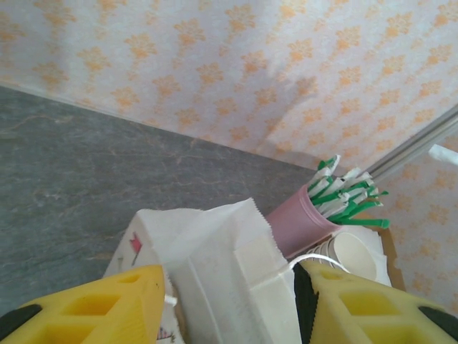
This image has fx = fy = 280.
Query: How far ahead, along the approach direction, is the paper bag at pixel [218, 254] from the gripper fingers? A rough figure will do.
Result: 181 mm
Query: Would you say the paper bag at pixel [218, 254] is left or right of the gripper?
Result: Left
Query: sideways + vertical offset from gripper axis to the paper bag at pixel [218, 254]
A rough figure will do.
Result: Left by 12 mm, down by 153 mm
